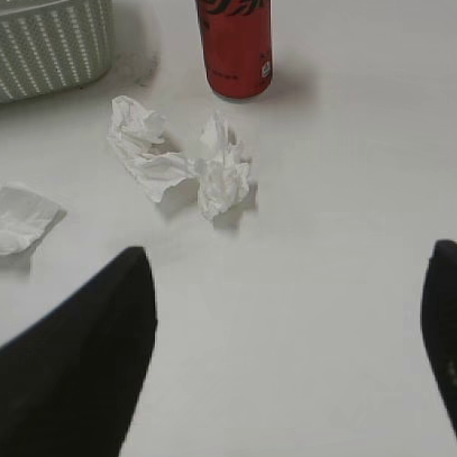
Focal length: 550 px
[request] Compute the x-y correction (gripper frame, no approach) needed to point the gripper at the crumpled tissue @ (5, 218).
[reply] 19.5 cm left, 11.4 cm down.
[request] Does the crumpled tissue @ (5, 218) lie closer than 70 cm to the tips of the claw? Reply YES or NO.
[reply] YES.
